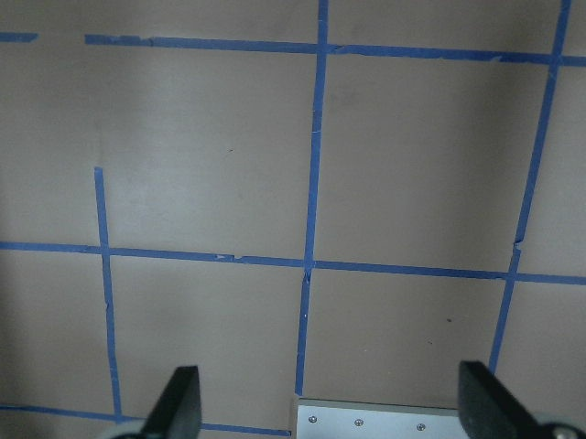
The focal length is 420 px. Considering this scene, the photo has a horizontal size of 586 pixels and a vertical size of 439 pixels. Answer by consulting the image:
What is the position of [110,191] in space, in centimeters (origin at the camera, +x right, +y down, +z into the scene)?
(-21.9, -2.9, 49.2)

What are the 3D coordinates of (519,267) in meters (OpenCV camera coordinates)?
(0.259, 0.059, 0.495)

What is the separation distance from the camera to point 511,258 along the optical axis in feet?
1.61

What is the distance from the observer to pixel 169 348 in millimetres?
548

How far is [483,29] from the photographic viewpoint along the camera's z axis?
426mm

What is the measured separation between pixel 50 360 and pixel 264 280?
1.031ft

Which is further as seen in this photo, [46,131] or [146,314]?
[146,314]

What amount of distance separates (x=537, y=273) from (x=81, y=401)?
61.4 cm

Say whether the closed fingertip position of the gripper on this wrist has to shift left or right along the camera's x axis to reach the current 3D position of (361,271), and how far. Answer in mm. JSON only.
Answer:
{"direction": "right", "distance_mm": 64}

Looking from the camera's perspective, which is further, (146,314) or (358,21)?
(146,314)

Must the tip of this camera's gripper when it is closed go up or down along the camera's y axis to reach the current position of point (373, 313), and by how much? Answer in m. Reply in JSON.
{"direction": "down", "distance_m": 0.059}

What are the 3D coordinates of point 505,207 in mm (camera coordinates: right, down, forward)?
(233, -11, 475)

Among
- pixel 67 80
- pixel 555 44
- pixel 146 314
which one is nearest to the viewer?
pixel 555 44

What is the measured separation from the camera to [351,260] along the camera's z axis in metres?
0.50

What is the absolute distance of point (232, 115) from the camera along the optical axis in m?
0.46

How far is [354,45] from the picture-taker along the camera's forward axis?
17.17 inches

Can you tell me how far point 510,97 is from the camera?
443 millimetres

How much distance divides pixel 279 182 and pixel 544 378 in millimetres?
417

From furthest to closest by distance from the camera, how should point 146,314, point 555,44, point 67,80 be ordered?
point 146,314 > point 67,80 > point 555,44

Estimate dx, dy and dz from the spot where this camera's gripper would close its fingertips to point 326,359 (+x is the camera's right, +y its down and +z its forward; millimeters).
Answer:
(25, 123, 382)

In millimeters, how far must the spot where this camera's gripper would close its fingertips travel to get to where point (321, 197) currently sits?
334

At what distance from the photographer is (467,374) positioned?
0.14m

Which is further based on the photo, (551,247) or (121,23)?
(551,247)

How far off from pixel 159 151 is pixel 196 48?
0.12m

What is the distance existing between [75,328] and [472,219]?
511 mm

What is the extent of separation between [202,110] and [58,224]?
227mm

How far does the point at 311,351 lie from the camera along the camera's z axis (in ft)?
1.77
